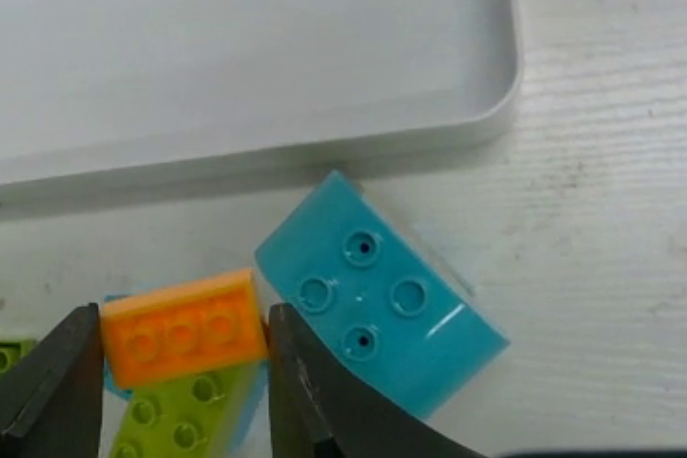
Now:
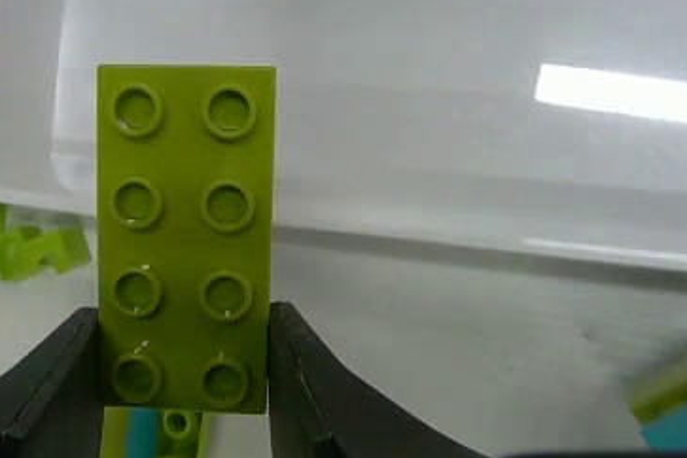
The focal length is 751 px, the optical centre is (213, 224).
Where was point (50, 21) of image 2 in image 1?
out of view
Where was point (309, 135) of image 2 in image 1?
[78, 125]
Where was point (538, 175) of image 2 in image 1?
[234, 119]
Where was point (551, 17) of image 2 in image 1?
[224, 6]
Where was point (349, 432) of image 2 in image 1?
on the gripper
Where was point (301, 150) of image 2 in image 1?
[74, 138]
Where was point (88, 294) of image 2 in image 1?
out of view
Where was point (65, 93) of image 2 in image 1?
out of view
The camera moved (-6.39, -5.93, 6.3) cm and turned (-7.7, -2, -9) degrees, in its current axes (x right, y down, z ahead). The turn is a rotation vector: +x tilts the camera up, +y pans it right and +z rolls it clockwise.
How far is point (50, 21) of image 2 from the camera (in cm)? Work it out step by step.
In image 1: out of view, so can't triangulate
Estimated depth ~ 26.0 cm
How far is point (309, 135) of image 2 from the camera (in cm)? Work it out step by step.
In image 1: (78, 125)
Lens distortion: small
Without the rotation = (78, 125) rotated by (7.7, 2, 9) degrees = (127, 2)
Disparity in x = 127 - 309 = -182 px
Pixels from centre = 127 - 213 = -86 px
Depth = (focal length * move right - pixels from centre * move ahead) / disparity = (751 * (-6.39) - (-86) * 6.3) / (-182) = (-4798.89 - (-541.8)) / (-182) = -4257.09 / (-182) = 23.4 cm
